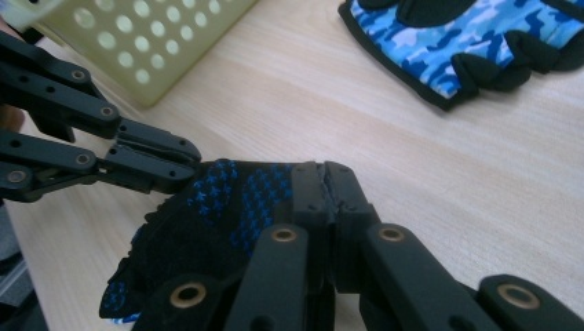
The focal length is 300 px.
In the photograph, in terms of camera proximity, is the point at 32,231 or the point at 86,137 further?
the point at 86,137

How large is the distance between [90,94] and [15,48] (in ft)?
0.101

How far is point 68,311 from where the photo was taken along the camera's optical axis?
0.162 metres

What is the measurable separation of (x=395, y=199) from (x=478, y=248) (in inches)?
1.38

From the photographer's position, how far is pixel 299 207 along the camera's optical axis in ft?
0.257

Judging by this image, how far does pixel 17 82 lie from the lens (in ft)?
0.414

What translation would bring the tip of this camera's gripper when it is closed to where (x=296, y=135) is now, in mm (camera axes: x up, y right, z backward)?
(23, -6, -54)

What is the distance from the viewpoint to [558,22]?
133mm

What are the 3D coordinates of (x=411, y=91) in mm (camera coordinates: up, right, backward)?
(38, 62, -154)

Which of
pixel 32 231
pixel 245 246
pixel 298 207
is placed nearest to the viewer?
pixel 298 207

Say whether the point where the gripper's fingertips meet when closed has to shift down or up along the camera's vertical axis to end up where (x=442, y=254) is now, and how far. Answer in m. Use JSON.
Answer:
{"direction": "down", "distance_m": 0.027}

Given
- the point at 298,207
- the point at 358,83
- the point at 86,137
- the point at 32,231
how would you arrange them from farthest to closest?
the point at 86,137 → the point at 32,231 → the point at 358,83 → the point at 298,207

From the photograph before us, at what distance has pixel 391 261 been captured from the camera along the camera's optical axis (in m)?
0.060

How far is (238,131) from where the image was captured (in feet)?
0.600

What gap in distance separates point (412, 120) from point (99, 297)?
0.186 meters

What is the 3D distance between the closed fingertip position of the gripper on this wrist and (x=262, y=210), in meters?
0.023

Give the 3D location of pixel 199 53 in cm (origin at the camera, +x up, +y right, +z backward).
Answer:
(8.6, -7.1, -23.0)

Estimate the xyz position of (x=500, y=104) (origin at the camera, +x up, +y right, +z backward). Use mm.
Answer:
(28, 95, -134)

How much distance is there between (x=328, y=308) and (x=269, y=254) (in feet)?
0.117

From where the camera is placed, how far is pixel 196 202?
0.420 feet

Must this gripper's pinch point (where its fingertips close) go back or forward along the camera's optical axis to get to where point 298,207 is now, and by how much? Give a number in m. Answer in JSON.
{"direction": "back", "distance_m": 0.034}

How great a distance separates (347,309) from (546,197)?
3.36 inches

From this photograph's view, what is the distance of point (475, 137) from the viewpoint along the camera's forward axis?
0.131 metres

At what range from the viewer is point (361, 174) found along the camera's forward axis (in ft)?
0.464

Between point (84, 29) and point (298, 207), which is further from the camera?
point (84, 29)

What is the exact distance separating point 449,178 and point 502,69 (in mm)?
55
